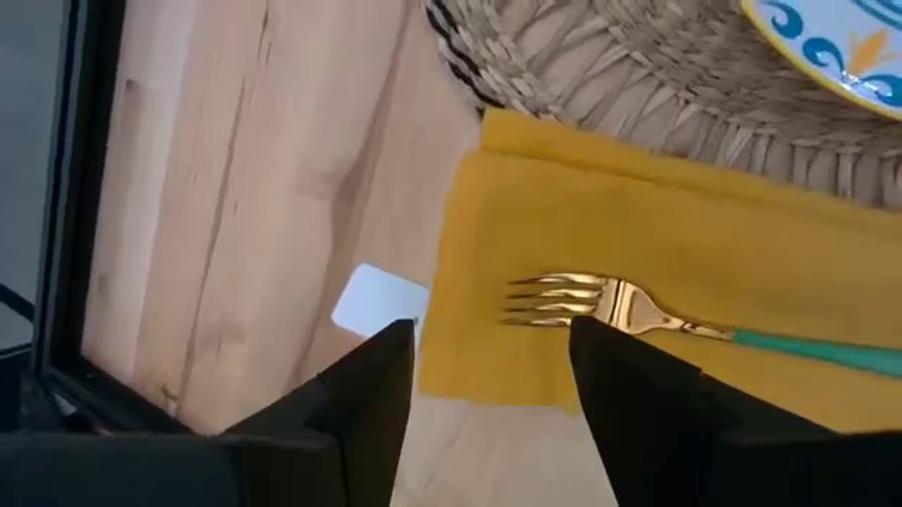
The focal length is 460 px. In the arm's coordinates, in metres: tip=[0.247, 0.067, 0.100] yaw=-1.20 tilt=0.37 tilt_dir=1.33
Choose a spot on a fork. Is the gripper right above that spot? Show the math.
Fork: at (555, 296)
Going straight down, the gripper lands at: (544, 273)
Gap right in the picture ≈ 0.005 m
Gap up in the picture ≈ -0.010 m
Picture right, in the arm's axes = (cos(yaw), sin(yaw)) = (cos(-1.20), sin(-1.20)) = (0.362, -0.932)
Picture up, in the arm's axes = (-sin(yaw), cos(yaw)) = (0.932, 0.362)
Move = gap right · picture right + gap up · picture up = 0.005 · (0.362, -0.932) + (-0.010) · (0.932, 0.362) = (-0.008, -0.008) m
Goal = tip + move = (0.247, 0.067) + (-0.008, -0.008) = (0.239, 0.059) m
Length of the move = √((-0.008)² + (-0.008)²) = 0.011 m
Lined up (within 0.02 m)? 0.011 < 0.02, so yes
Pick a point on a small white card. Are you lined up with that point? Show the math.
Small white card: at (384, 297)
Going straight down, the gripper lands at: (544, 273)
Gap right in the picture ≈ -0.088 m
Gap up in the picture ≈ -0.022 m
Picture right, in the arm's axes = (cos(yaw), sin(yaw)) = (cos(-1.20), sin(-1.20)) = (0.362, -0.932)
Picture up, in the arm's axes = (-sin(yaw), cos(yaw)) = (0.932, 0.362)
Move = gap right · picture right + gap up · picture up = -0.088 · (0.362, -0.932) + (-0.022) · (0.932, 0.362) = (-0.052, 0.074) m
Goal = tip + move = (0.247, 0.067) + (-0.052, 0.074) = (0.195, 0.141) m
Length of the move = √((-0.052)² + 0.074²) = 0.090 m
Lined up (within 0.02 m)? 0.090 ≥ 0.02, so no
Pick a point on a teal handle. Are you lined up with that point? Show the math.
Teal handle: at (875, 359)
Going straight down, the gripper lands at: (544, 273)
Gap right in the picture ≈ 0.121 m
Gap up in the picture ≈ -0.026 m
Picture right, in the arm's axes = (cos(yaw), sin(yaw)) = (cos(-1.20), sin(-1.20)) = (0.362, -0.932)
Picture up, in the arm's axes = (-sin(yaw), cos(yaw)) = (0.932, 0.362)
Move = gap right · picture right + gap up · picture up = 0.121 · (0.362, -0.932) + (-0.026) · (0.932, 0.362) = (0.020, -0.122) m
Goal = tip + move = (0.247, 0.067) + (0.020, -0.122) = (0.267, -0.055) m
Length of the move = √(0.020² + (-0.122)²) = 0.124 m
Lined up (within 0.02 m)? 0.124 ≥ 0.02, so no
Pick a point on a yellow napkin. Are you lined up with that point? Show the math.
Yellow napkin: at (765, 258)
Going straight down, the gripper lands at: (544, 273)
Gap right in the picture ≈ 0.082 m
Gap up in the picture ≈ 0.010 m
Picture right, in the arm's axes = (cos(yaw), sin(yaw)) = (cos(-1.20), sin(-1.20)) = (0.362, -0.932)
Picture up, in the arm's axes = (-sin(yaw), cos(yaw)) = (0.932, 0.362)
Move = gap right · picture right + gap up · picture up = 0.082 · (0.362, -0.932) + 0.010 · (0.932, 0.362) = (0.039, -0.073) m
Goal = tip + move = (0.247, 0.067) + (0.039, -0.073) = (0.286, -0.006) m
Length of the move = √(0.039² + (-0.073)²) = 0.083 m
Lined up (within 0.02 m)? 0.083 ≥ 0.02, so no
